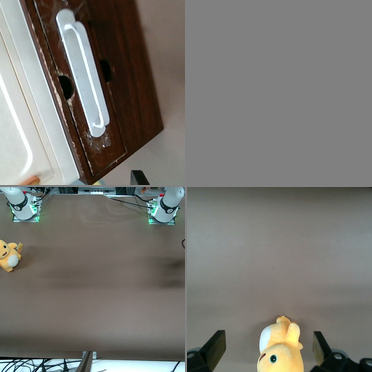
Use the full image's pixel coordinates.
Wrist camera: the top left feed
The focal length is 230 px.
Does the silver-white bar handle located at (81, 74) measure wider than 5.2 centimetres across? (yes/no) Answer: no
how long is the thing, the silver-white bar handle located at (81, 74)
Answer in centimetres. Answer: 21 centimetres
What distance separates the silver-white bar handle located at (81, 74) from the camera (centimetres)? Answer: 35 centimetres
